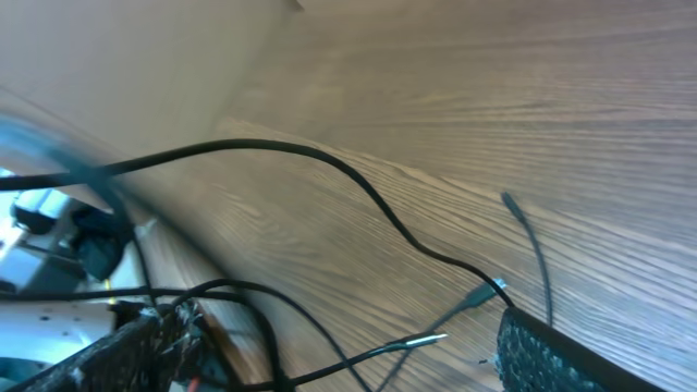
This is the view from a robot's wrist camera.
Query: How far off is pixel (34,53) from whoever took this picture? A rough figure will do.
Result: about 74 centimeters
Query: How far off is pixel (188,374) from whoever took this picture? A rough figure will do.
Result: about 50 centimeters
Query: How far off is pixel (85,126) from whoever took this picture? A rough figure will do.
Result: about 83 centimeters
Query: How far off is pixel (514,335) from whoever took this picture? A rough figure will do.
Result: about 9 centimeters
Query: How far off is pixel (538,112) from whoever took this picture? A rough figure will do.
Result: about 40 centimeters
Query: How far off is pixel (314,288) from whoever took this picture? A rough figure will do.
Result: about 48 centimeters
